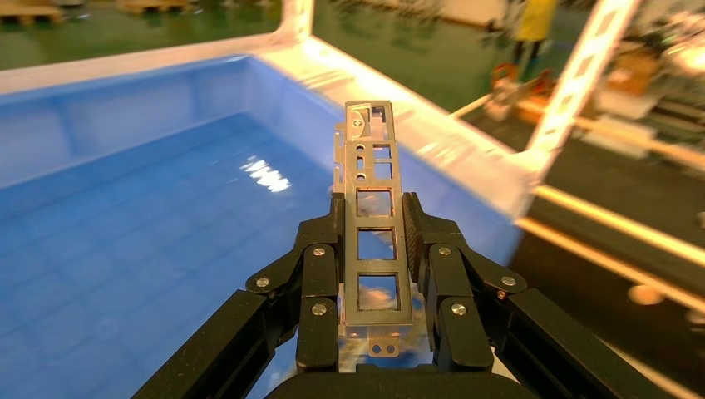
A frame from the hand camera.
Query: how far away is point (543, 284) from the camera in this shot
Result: Along the camera's viewing axis, point (543, 284) is 125.3 cm out.
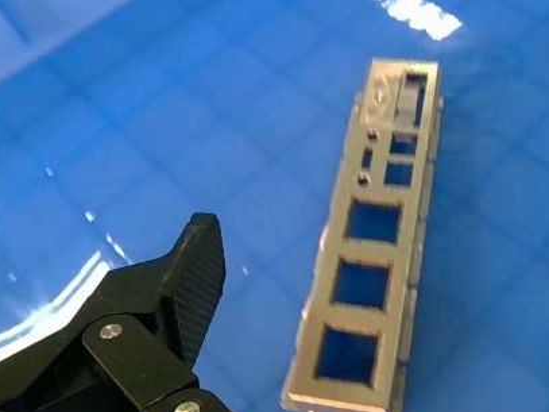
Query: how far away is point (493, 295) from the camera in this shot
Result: Along the camera's viewing axis, point (493, 295) is 18.0 cm out.
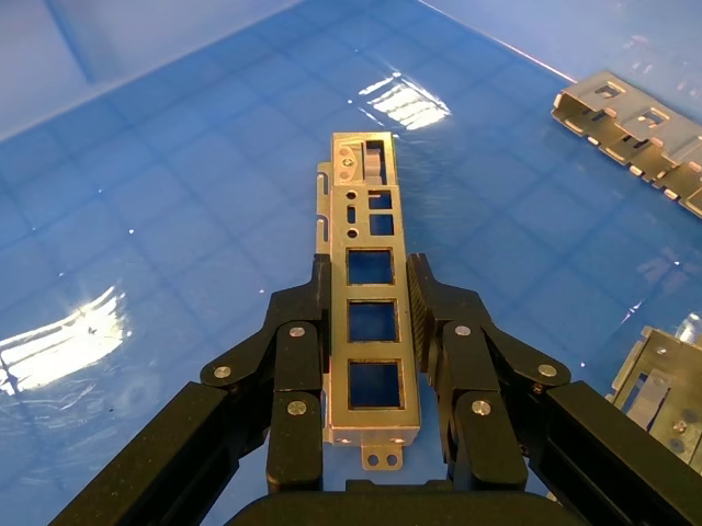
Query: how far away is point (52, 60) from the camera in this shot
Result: Along the camera's viewing axis, point (52, 60) is 23.5 cm out.
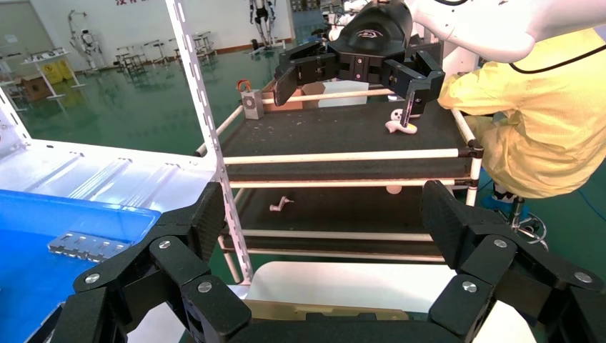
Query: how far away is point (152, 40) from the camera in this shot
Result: Along the camera's viewing axis, point (152, 40) is 604.2 cm out.
